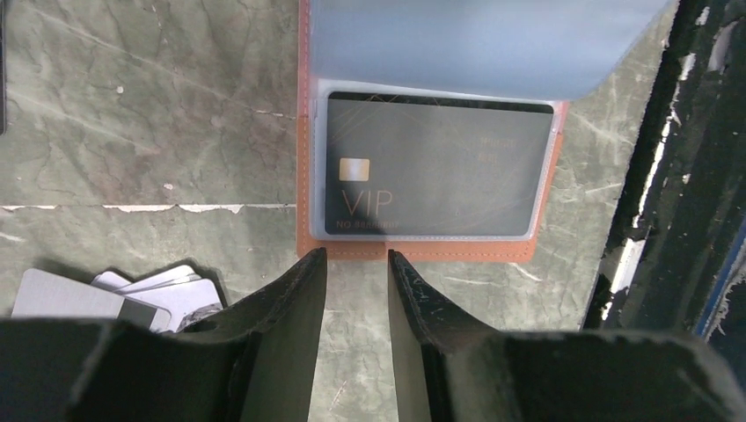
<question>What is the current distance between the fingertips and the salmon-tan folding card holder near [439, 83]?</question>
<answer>roughly 7.2 centimeters</answer>
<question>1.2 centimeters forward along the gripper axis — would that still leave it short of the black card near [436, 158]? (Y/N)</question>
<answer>Y</answer>
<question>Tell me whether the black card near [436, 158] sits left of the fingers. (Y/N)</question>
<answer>N</answer>
